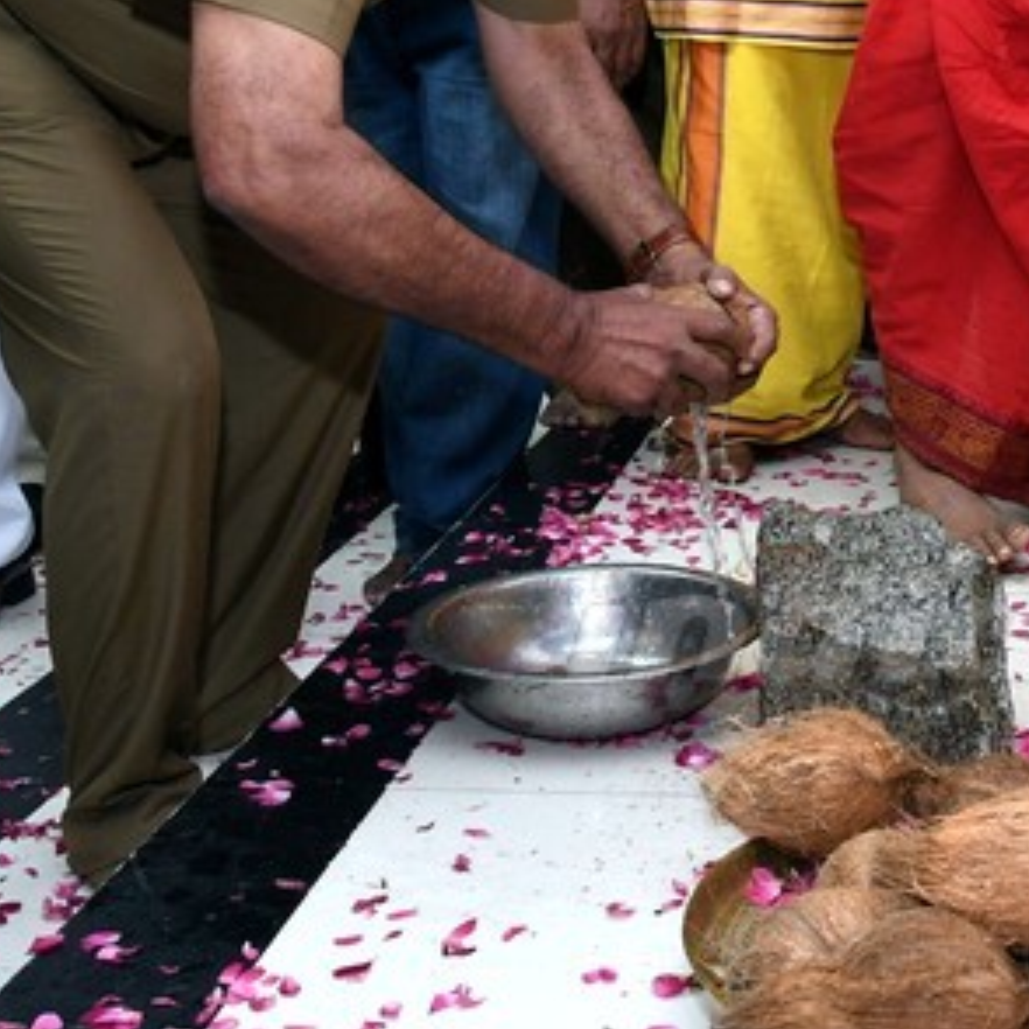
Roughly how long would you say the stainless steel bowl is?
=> Estimated 0.29 metres.
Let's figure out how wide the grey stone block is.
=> I'd put it at 0.19 metres.
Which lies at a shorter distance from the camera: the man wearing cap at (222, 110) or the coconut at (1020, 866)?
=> Looks like the coconut.
